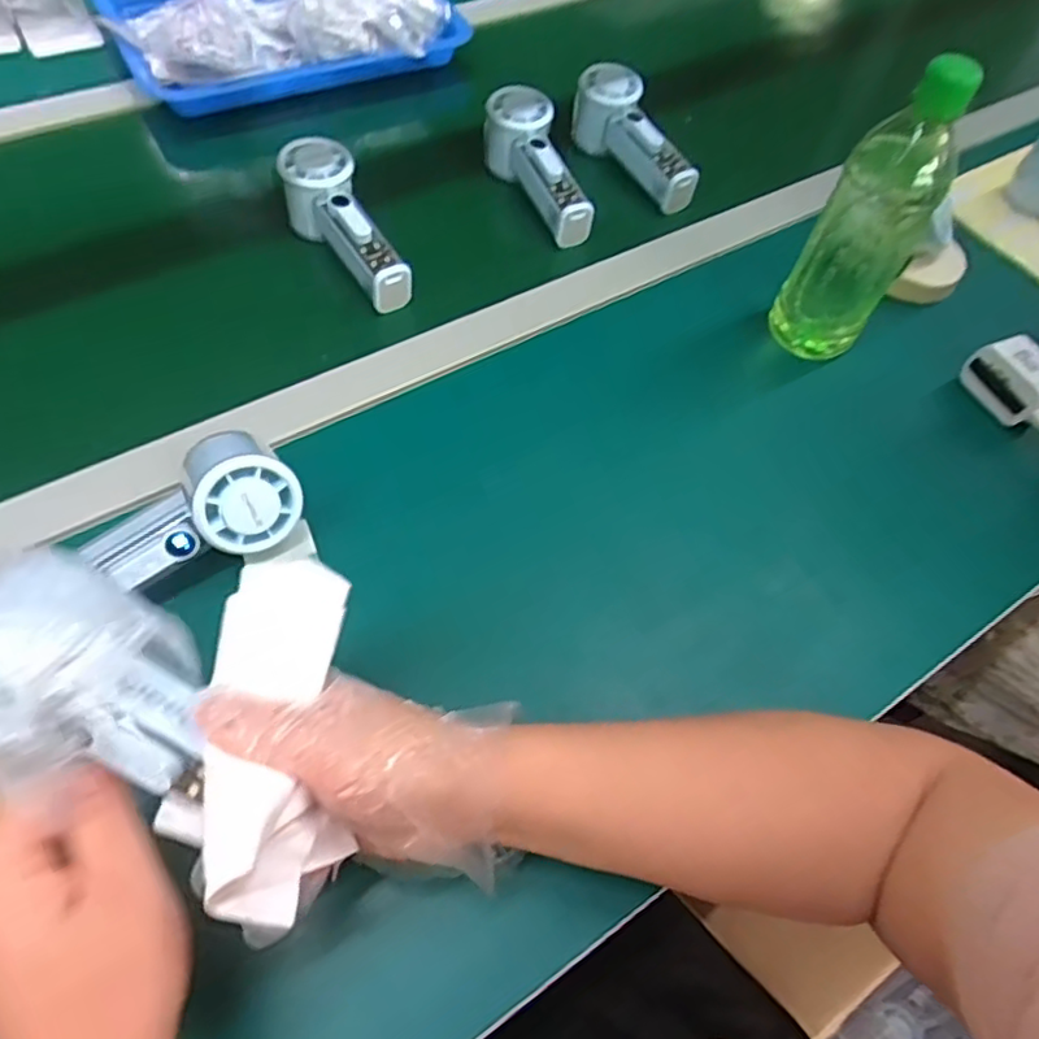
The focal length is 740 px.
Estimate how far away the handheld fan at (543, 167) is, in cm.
64.5
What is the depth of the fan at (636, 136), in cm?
68.1
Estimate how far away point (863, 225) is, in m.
0.478
